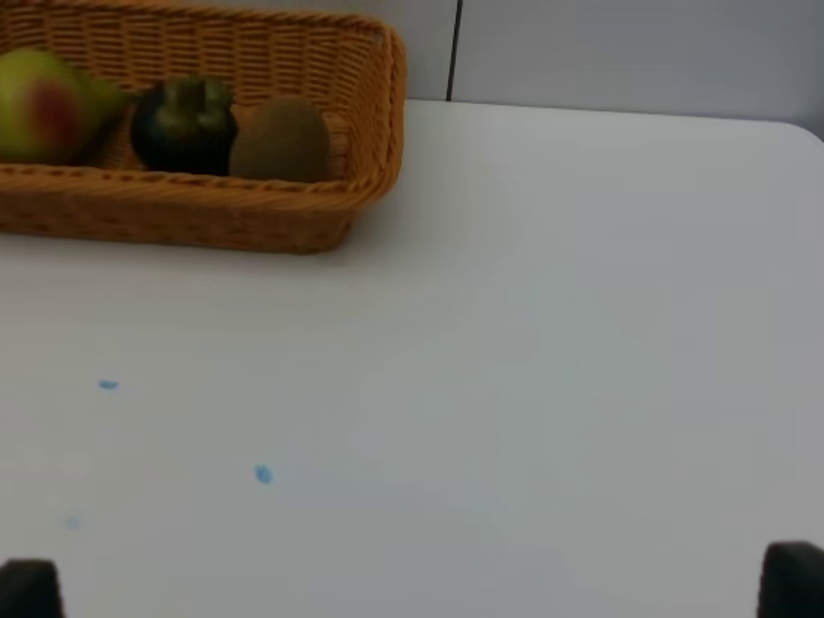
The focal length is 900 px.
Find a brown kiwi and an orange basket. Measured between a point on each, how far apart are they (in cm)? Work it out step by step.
Brown kiwi: at (284, 142), depth ≈ 55.5 cm
Orange basket: at (345, 60), depth ≈ 65.2 cm
Offset across the image ≈ 8.8 cm
Depth offset = 65.2 − 55.5 = 9.7 cm
Total distance = √(offset across the image² + depth offset²) = √(8.8² + 9.7²) = 13.1 cm
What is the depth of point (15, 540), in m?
0.439
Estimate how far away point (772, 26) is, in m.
0.659
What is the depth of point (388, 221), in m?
0.622
